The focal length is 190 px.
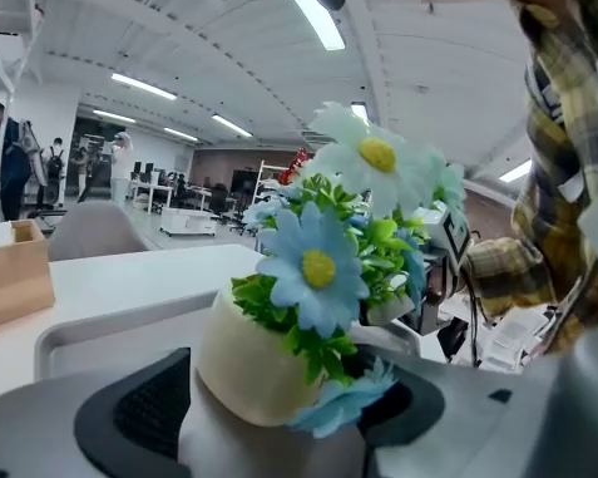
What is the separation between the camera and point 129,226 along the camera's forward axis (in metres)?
0.596

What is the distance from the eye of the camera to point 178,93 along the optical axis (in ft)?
9.928

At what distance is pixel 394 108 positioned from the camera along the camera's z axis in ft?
8.618

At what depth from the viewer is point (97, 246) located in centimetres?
49.7

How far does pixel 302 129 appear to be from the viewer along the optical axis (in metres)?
4.179

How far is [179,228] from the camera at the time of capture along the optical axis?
115.97 inches

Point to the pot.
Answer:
(246, 375)

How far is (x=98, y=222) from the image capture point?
1.658 ft
